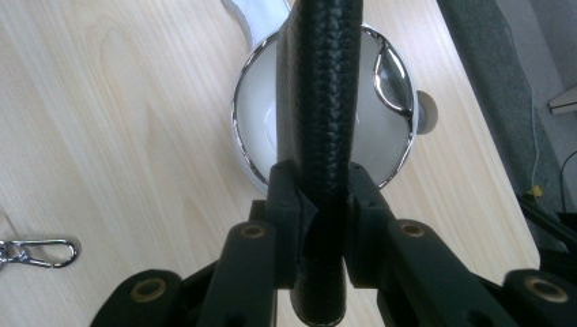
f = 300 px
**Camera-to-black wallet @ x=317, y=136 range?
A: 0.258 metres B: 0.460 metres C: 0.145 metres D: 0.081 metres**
D

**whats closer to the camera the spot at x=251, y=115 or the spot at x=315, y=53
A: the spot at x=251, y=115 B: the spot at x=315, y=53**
B

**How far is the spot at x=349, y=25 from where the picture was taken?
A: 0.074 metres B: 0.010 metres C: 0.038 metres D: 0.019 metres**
A

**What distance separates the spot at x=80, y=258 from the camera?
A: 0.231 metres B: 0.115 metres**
A

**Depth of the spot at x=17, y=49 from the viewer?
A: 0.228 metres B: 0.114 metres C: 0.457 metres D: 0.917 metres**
A

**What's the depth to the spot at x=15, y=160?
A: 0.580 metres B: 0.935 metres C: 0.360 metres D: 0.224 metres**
D

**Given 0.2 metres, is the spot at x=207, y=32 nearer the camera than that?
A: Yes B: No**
B

